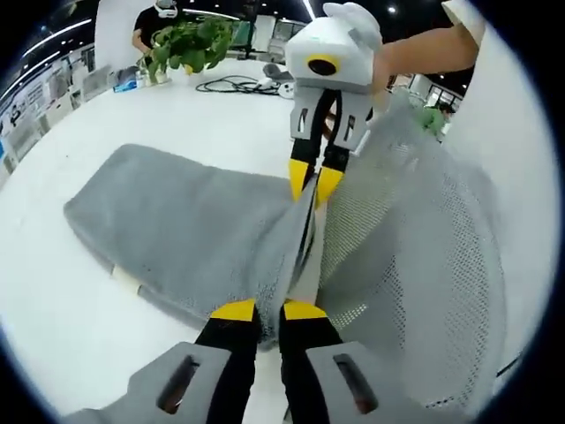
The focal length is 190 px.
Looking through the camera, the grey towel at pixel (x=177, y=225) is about 17.4 cm away.
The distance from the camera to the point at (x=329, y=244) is 22.8 cm.
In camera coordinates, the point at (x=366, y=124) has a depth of 14.7 cm.
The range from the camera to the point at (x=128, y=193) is 18.4 cm.
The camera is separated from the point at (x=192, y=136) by 31.3 cm.
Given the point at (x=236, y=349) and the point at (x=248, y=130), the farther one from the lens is the point at (x=248, y=130).
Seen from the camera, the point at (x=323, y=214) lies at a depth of 26.0 cm.
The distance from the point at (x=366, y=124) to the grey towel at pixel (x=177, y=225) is 21.2 cm.
